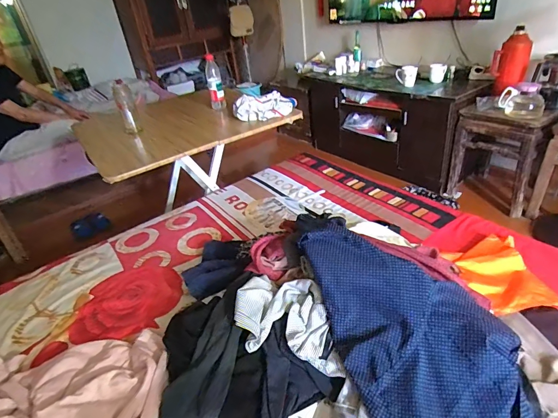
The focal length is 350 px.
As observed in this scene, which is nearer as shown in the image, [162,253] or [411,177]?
[162,253]

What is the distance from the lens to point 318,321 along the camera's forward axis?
0.72m

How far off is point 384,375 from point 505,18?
2348 mm

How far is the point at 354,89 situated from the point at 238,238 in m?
1.83

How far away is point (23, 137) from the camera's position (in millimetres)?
2224

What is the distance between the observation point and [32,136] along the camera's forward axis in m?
2.24

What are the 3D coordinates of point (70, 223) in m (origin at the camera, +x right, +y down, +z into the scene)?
(-1.372, 0.095, 2.316)

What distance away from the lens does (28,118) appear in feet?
7.36

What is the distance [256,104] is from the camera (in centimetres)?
148.5

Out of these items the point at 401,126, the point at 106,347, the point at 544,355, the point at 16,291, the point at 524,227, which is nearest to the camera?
the point at 544,355

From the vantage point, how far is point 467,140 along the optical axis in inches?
79.22

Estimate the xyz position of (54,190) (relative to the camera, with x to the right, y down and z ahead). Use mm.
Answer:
(-1557, -127, 2449)

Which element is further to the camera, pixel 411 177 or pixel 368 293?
pixel 411 177

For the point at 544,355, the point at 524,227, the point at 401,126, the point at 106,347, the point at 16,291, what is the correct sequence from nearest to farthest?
the point at 544,355
the point at 106,347
the point at 16,291
the point at 524,227
the point at 401,126

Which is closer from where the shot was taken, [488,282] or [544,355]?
[544,355]

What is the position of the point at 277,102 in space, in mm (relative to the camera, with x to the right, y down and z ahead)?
(-6, -457, 1519)

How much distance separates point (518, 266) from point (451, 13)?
1919mm

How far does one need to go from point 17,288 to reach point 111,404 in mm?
656

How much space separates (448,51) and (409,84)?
40.4cm

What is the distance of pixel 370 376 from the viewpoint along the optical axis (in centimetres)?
62.0

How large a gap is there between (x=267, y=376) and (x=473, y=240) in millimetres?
734

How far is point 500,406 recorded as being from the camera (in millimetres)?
571

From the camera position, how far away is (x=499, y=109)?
1883 millimetres
